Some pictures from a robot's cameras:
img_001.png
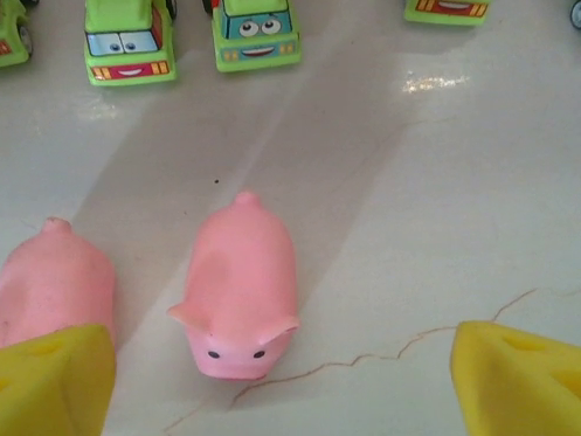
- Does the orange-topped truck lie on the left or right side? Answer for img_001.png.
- left
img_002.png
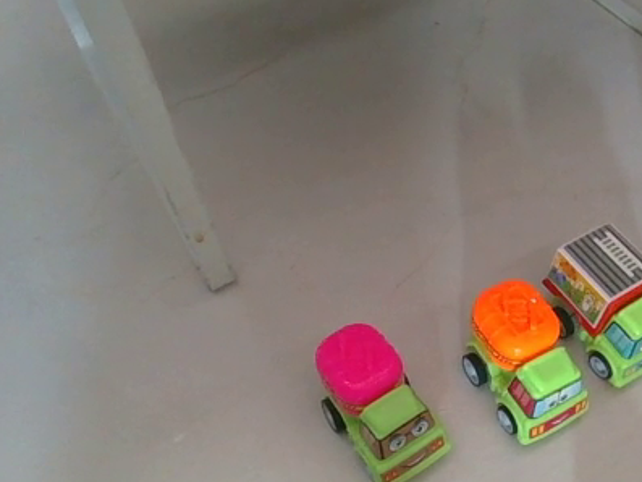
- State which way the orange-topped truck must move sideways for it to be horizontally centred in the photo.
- left
